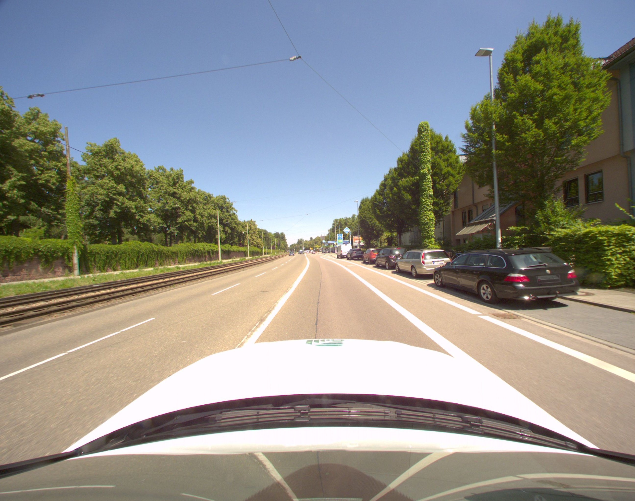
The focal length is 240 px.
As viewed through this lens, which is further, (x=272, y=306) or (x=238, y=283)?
(x=238, y=283)

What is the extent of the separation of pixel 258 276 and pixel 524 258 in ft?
42.5

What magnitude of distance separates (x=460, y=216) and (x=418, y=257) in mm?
15818

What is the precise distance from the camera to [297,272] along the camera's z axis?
16.4m

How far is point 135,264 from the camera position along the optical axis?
88.3 ft

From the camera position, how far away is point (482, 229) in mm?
14773

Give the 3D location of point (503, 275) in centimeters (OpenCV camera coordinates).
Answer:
(472, 69, 620)

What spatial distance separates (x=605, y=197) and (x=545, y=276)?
9.79 m

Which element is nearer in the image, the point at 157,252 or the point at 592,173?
the point at 592,173

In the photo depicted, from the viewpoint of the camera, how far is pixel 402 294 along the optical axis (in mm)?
8278

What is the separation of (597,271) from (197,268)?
29.9 m

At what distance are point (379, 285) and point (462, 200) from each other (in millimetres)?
18677

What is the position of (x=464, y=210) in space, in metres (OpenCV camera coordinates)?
(14.24, -3.79, 23.71)

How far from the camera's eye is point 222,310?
6195 millimetres

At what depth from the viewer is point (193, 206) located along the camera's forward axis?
41.0 meters

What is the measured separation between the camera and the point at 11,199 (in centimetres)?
1774

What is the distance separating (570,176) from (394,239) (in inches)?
2178

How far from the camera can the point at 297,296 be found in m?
7.78

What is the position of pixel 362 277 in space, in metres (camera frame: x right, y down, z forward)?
(2.24, 1.56, 13.13)

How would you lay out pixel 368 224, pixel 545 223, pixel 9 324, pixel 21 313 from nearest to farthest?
pixel 9 324 → pixel 21 313 → pixel 545 223 → pixel 368 224

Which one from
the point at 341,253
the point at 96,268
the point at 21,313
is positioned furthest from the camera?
the point at 341,253

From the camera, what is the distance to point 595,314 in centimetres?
524
